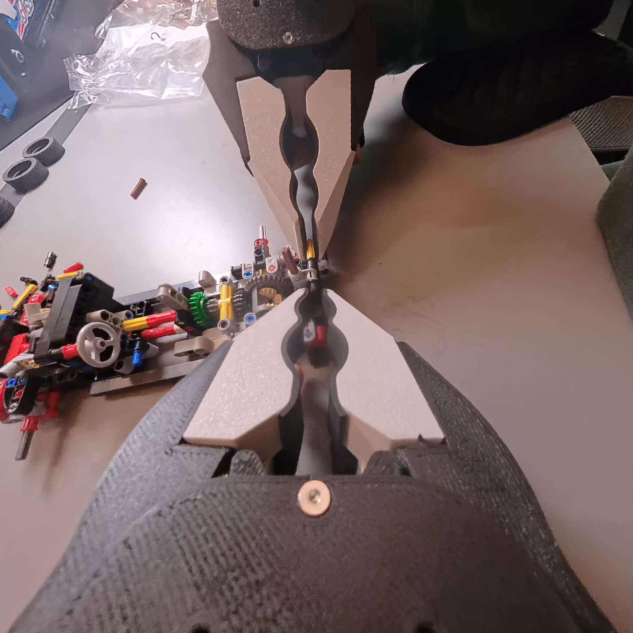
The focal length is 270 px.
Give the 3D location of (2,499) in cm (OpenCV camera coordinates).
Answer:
(-18.8, 11.0, 15.9)

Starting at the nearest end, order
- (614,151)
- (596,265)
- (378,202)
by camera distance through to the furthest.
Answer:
(596,265) < (378,202) < (614,151)

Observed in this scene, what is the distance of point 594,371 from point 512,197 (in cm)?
13.1

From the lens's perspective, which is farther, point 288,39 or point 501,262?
point 501,262

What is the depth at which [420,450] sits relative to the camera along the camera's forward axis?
0.063 meters

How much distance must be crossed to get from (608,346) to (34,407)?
0.339m

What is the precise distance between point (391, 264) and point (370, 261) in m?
0.015

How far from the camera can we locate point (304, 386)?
0.160 m

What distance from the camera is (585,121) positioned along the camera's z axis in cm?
24.8

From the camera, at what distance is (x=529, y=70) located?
8.96 inches

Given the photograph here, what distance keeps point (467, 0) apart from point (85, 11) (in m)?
0.560

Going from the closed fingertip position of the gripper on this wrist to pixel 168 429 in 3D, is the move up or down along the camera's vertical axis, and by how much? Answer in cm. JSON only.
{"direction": "down", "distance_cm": 4.2}

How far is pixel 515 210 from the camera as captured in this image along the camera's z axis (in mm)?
192

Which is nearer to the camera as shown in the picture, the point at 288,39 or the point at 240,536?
the point at 240,536

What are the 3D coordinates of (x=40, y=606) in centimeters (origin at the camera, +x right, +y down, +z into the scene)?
(-4.3, 4.5, 4.1)

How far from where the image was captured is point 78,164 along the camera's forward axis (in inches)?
12.79

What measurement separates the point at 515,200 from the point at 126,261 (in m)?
0.318

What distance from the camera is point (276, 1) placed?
0.448 feet

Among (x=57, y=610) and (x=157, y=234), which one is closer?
(x=57, y=610)

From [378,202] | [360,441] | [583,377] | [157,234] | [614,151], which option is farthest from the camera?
[614,151]

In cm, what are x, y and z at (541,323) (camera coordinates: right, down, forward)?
(13.1, 0.4, 15.4)

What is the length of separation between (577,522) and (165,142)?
459 mm

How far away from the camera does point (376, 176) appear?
231mm

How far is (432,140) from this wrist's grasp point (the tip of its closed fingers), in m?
0.198

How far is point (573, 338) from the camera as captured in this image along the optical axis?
0.148 meters

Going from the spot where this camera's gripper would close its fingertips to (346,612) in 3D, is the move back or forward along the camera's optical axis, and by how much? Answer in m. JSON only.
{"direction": "back", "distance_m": 0.115}

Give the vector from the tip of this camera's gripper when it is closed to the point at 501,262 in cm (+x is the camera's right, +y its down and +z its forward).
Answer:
(12.2, -2.1, 2.3)
